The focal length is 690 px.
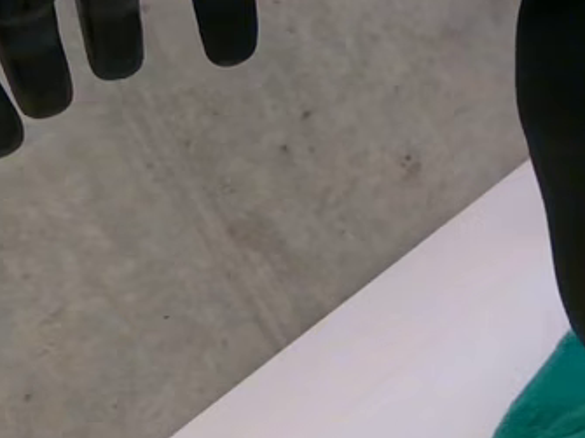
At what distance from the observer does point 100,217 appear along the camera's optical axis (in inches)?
22.10

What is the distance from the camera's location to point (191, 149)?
0.602 metres

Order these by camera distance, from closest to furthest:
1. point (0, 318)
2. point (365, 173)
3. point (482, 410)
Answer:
1. point (482, 410)
2. point (0, 318)
3. point (365, 173)

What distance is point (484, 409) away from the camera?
396 mm

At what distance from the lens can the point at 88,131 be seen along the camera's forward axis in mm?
561

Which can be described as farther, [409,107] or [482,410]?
[409,107]

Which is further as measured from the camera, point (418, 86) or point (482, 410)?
point (418, 86)

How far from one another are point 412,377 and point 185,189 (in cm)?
25.6

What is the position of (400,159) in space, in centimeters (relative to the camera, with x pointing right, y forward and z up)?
(10.6, 70.0, 5.7)

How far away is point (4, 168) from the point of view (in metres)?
0.528

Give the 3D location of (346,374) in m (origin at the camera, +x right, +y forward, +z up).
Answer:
(0.041, 0.519, -0.119)

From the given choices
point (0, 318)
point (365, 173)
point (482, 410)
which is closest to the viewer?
point (482, 410)

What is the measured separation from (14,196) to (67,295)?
8.9 cm

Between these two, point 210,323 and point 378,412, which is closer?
point 378,412

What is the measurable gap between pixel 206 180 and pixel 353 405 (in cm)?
24.4

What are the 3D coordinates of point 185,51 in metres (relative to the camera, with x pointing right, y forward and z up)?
(-0.093, 0.605, 0.144)

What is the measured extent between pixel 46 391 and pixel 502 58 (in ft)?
1.876

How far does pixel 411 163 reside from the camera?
70.7cm

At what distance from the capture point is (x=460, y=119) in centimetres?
73.6

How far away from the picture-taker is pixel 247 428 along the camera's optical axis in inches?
20.26

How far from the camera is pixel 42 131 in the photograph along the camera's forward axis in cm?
54.3

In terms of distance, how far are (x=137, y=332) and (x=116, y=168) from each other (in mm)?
139

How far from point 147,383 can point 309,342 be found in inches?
5.86
